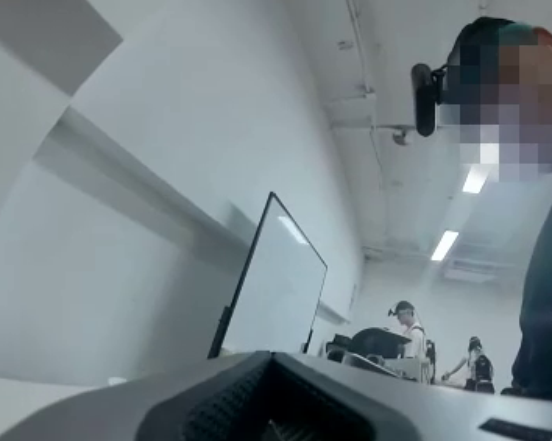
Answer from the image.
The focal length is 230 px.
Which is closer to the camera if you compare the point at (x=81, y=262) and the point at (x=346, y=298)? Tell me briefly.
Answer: The point at (x=81, y=262) is the nearer one.
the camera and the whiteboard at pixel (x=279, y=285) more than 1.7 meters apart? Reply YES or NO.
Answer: NO.
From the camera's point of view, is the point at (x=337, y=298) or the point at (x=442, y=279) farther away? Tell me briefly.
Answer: My answer is the point at (x=442, y=279).
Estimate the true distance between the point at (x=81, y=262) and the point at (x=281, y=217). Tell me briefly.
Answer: It's about 0.89 meters.
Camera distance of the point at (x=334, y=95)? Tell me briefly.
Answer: 2.01 meters from the camera.
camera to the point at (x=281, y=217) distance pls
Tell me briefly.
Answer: Estimated at 1.20 meters.
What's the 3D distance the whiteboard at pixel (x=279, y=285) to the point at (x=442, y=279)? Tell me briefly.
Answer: approx 4.55 meters
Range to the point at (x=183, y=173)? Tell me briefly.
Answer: The point at (x=183, y=173) sits about 0.83 meters away.
